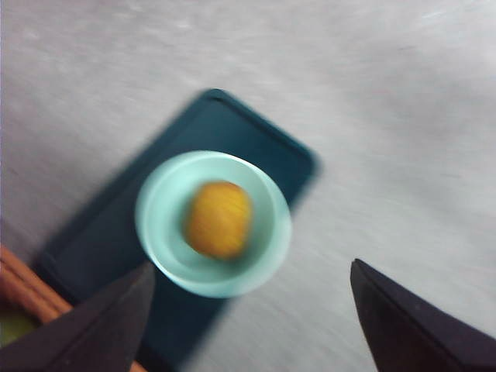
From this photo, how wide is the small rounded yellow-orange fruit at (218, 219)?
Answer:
60 millimetres
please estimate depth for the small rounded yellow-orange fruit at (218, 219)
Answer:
306 millimetres
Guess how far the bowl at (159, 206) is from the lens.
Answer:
312 millimetres
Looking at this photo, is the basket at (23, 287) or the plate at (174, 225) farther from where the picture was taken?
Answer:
the plate
